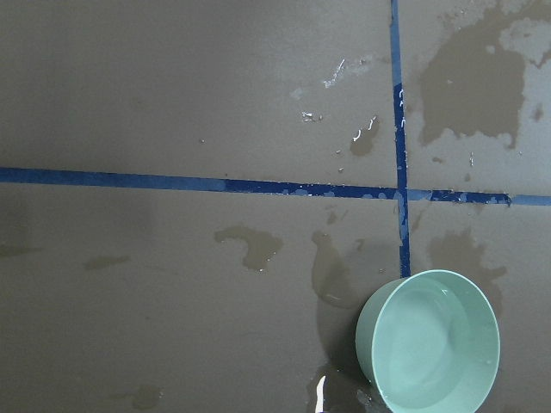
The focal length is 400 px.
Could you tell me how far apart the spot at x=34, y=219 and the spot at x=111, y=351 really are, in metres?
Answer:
Around 0.102 metres.
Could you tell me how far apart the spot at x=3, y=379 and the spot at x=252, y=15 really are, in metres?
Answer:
Around 0.316 metres.
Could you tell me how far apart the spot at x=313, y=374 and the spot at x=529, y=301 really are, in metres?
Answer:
Around 0.236 metres.
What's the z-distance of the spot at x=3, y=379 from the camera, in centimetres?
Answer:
Around 25.1 centimetres.
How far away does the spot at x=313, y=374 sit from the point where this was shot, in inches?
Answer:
Around 12.5 inches.
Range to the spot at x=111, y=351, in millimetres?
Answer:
Around 272 millimetres.
